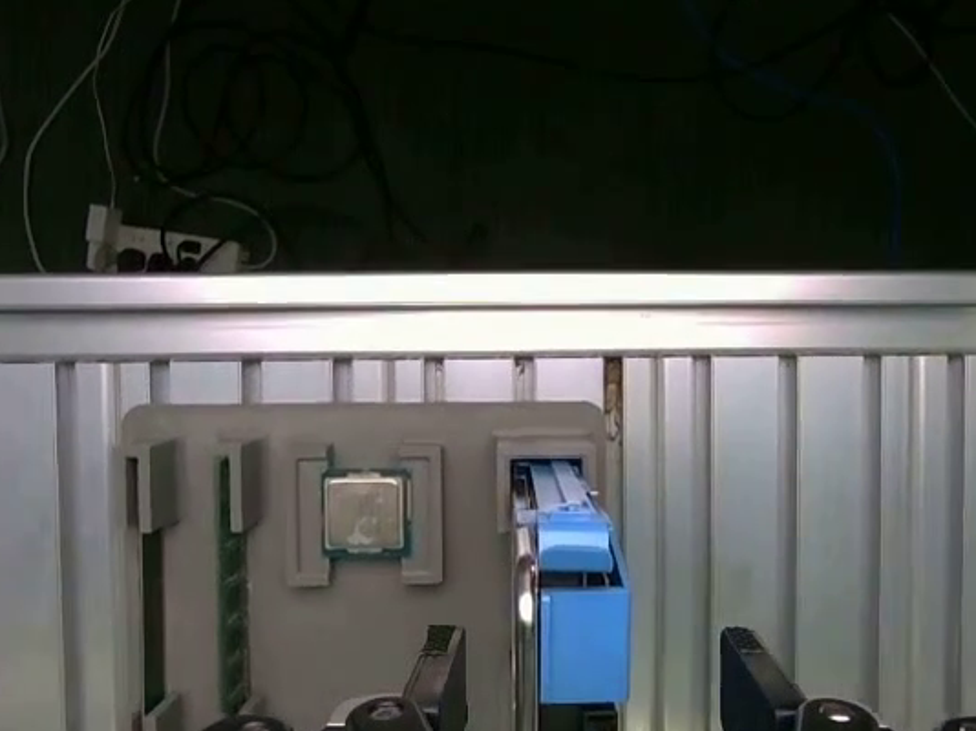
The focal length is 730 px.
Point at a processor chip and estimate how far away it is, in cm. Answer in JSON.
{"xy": [364, 516], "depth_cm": 29.6}
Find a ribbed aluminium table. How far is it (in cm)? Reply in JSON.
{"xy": [881, 527], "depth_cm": 33.0}
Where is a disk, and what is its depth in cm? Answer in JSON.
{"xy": [580, 620], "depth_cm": 16.3}
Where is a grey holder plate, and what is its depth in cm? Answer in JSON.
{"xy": [203, 434], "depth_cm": 30.2}
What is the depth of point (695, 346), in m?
0.324
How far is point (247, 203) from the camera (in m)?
1.117
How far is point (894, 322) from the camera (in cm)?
32.7
